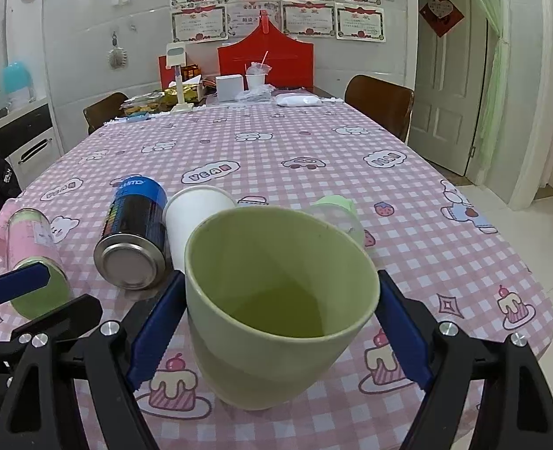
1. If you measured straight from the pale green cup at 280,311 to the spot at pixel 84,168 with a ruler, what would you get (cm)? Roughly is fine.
~53 centimeters.
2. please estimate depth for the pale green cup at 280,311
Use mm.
~153 millimeters.
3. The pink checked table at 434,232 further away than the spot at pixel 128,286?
Yes.
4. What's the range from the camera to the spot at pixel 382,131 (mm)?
~568 millimeters.
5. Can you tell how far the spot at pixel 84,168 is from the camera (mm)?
~460 millimeters.
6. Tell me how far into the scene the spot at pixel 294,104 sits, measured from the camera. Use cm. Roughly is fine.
~76 centimeters.
